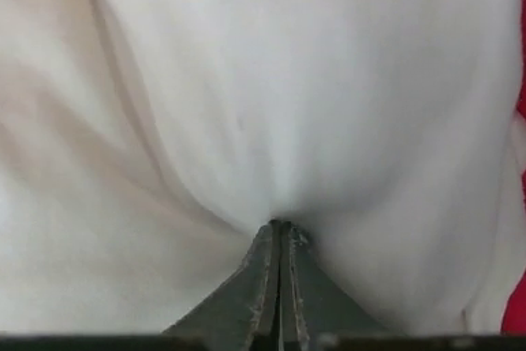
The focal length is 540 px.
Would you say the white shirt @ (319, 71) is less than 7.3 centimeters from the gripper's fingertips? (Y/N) Y.
